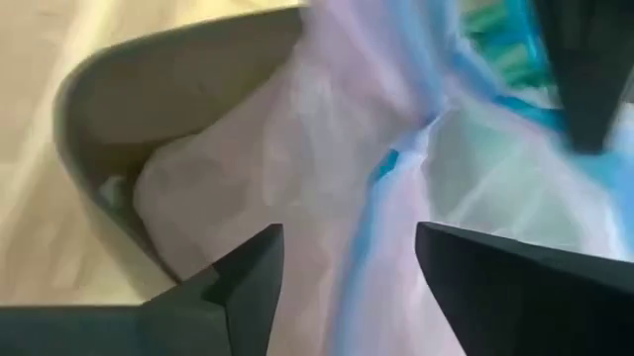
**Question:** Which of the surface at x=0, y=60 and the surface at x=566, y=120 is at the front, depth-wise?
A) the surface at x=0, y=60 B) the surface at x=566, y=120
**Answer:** B

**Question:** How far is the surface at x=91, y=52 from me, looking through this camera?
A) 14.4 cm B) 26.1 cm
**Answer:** B

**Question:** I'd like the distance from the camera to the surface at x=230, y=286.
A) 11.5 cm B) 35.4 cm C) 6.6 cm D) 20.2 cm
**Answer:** C

